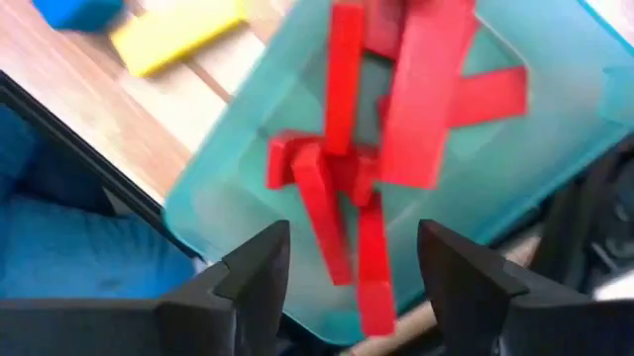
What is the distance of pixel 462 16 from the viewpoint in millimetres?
119

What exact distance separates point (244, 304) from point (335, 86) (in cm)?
10.5

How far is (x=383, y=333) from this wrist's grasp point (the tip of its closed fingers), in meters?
0.057

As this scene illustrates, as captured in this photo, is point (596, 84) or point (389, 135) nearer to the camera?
point (389, 135)

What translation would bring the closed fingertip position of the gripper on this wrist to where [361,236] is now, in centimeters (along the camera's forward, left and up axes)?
(4.6, -0.9, -0.9)

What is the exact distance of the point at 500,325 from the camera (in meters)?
0.063

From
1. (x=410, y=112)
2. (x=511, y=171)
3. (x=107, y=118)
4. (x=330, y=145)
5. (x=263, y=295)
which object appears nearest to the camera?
(x=263, y=295)

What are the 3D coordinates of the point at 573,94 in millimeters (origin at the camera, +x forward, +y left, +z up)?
(173, -138, 46)

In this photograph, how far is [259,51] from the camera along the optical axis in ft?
0.622

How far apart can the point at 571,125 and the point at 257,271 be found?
0.645 feet

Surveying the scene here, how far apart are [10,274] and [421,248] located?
76.3 centimetres

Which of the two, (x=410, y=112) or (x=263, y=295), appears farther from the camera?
(x=410, y=112)

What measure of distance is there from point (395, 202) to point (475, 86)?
0.279 ft

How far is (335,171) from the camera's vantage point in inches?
7.27

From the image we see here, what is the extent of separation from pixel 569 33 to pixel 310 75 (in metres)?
0.137

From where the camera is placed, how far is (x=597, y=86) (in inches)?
6.72

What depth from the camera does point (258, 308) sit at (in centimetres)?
7.3

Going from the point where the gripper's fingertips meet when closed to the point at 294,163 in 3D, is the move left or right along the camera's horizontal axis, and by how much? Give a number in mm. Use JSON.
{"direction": "left", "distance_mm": 24}

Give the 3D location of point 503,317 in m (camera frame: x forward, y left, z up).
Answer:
(0.062, -0.035, -0.027)

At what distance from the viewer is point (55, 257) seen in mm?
578

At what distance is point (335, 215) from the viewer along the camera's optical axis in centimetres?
18.4

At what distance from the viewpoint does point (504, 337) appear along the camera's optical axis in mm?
62

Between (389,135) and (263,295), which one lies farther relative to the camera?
(389,135)

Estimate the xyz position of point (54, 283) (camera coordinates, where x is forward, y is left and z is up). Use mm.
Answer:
(588, 493, -193)

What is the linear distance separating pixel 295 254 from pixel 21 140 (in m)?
0.613

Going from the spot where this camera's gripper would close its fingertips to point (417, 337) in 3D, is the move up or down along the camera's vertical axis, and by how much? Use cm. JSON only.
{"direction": "down", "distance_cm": 10.5}

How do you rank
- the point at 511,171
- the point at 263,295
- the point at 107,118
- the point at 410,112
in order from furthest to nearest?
1. the point at 107,118
2. the point at 511,171
3. the point at 410,112
4. the point at 263,295
